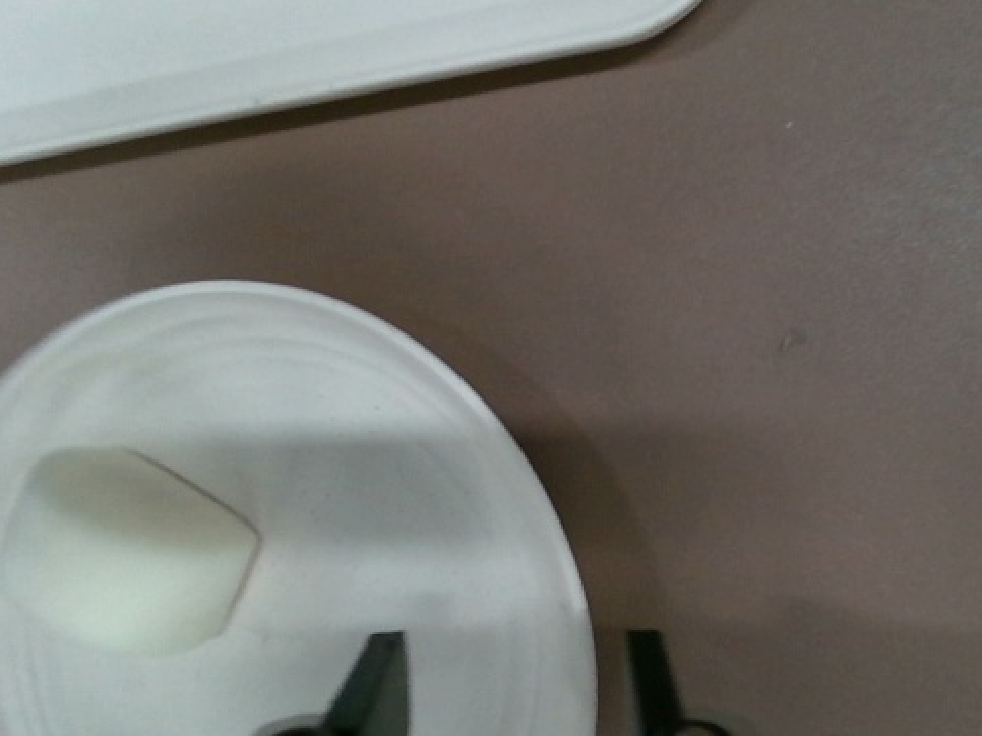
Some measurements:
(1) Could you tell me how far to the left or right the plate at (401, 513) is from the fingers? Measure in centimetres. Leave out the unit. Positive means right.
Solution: -3
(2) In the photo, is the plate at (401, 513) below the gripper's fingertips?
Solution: no
